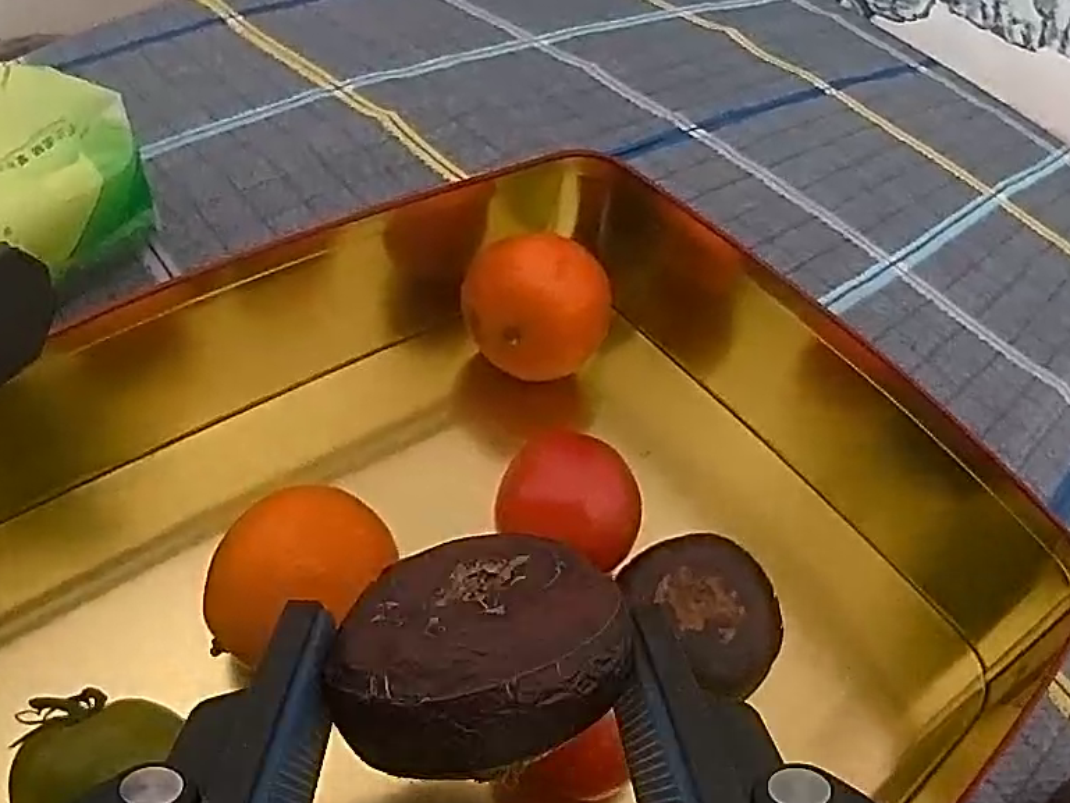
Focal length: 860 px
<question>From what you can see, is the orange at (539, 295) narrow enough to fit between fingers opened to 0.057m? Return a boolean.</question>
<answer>True</answer>
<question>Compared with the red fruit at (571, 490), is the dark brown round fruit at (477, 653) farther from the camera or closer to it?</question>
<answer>closer</answer>
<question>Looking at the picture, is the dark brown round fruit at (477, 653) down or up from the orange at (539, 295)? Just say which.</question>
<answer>down</answer>
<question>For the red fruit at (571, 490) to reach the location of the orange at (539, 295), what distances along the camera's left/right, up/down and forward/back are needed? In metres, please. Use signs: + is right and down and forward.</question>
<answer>-0.004, -0.044, +0.032</answer>
